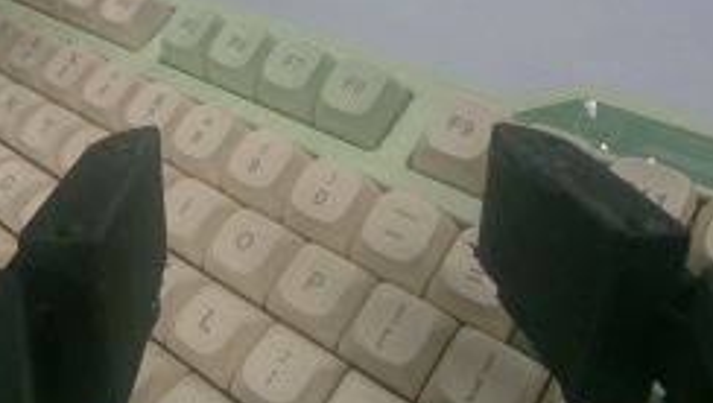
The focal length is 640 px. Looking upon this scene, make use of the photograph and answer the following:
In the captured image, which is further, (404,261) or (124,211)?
(404,261)

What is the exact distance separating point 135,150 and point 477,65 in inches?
5.57

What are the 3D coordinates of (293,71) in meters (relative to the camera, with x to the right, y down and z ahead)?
(-0.016, -0.033, 0.160)

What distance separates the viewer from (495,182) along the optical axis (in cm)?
9.9

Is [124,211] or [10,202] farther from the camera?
[10,202]

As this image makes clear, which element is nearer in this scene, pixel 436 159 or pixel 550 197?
pixel 550 197

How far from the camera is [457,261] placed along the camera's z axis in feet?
0.42

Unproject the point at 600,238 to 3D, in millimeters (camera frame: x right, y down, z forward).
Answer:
(28, 4, 77)

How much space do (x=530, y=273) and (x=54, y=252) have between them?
63mm

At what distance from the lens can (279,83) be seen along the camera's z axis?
0.16 m

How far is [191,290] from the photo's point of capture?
0.450ft

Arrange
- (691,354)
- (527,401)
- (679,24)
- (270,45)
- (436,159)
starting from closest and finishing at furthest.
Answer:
(691,354) < (527,401) < (436,159) < (270,45) < (679,24)

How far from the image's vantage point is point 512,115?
6.00 inches

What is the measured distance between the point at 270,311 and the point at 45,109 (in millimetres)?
95

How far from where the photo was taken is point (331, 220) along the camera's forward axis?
13.8 cm

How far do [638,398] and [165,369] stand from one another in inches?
3.45

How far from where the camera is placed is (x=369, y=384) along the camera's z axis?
0.12 meters

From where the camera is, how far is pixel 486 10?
0.22 m

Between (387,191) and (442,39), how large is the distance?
0.289 feet

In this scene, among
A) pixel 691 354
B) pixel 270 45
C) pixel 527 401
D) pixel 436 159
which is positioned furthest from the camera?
pixel 270 45

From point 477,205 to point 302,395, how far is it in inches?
2.15

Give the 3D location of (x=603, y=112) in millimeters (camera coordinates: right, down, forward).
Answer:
(55, -20, 150)

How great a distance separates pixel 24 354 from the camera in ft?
0.19
